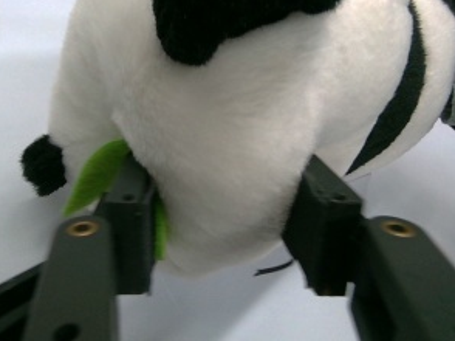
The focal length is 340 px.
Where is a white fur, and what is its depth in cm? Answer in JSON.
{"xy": [223, 123], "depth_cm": 7.5}
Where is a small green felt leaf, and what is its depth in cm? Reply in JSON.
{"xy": [98, 174], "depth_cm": 10.8}
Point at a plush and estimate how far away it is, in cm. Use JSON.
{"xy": [240, 70], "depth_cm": 8.3}
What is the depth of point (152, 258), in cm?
8.2
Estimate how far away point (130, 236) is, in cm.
7.4
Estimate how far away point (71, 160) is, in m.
0.12
